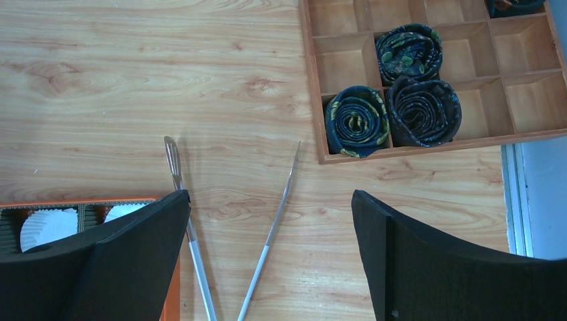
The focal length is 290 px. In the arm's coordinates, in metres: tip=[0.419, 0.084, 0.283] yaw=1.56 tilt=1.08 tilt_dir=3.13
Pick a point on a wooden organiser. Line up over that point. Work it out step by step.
Wooden organiser: at (341, 35)
Going straight down, the gripper lands at: (276, 212)
Offset right in the picture ≈ 0.091 m
Offset up in the picture ≈ 0.243 m
Picture right, in the arm's axes = (cos(yaw), sin(yaw)) = (cos(1.56), sin(1.56)) = (0.011, 1.000)
Picture up, in the arm's axes = (-sin(yaw), cos(yaw)) = (-1.000, 0.011)
Move = offset right × picture right + offset up × picture up = 0.091 × (0.011, 1.000) + 0.243 × (-1.000, 0.011) = (-0.242, 0.094) m
Goal = tip + move = (0.419, 0.084) + (-0.242, 0.094) = (0.177, 0.178) m
Distance to move = √((-0.242)² + 0.094²) = 0.260 m
Lined up before the move (within 0.02 m)? 0.260 ≥ 0.02, so no
